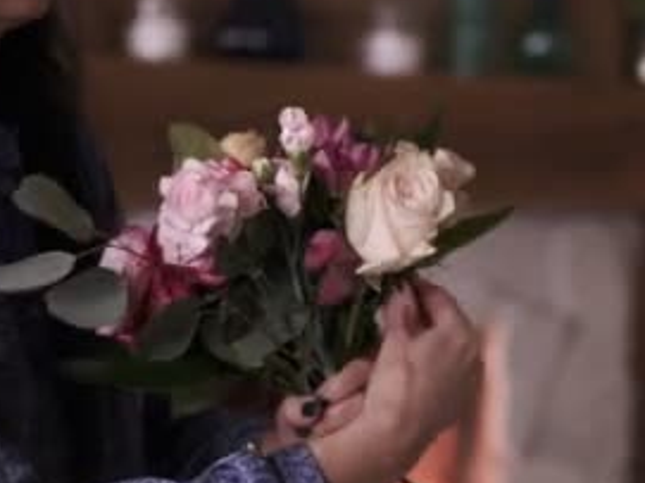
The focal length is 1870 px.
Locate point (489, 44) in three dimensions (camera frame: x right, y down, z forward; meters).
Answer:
(0.26, -0.31, 2.90)

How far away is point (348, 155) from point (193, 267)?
0.13 m

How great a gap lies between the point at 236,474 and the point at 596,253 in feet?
6.72

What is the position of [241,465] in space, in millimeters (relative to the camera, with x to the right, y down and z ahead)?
(-46, 126, 1051)

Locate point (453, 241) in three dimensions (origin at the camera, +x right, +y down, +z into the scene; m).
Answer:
(0.08, 0.00, 1.19)

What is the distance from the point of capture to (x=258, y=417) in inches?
51.6

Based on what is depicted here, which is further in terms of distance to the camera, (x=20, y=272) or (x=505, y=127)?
(x=505, y=127)

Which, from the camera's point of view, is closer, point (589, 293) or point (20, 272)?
point (20, 272)

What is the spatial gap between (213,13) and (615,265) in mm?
796

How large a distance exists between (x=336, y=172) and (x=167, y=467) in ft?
0.96

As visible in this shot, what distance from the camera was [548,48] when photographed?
2.92 meters

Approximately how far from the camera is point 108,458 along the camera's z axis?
1218 millimetres

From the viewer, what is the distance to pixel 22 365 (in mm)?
1134

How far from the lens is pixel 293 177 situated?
3.78 feet

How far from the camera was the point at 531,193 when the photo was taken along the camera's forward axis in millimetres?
2815

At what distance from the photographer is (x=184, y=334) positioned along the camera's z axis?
1.12 metres

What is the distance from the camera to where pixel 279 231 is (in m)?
1.15

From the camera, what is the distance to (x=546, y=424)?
3011 mm

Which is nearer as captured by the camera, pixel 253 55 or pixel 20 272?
pixel 20 272

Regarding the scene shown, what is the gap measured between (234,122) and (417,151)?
1362 mm

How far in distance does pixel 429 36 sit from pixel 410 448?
192 cm
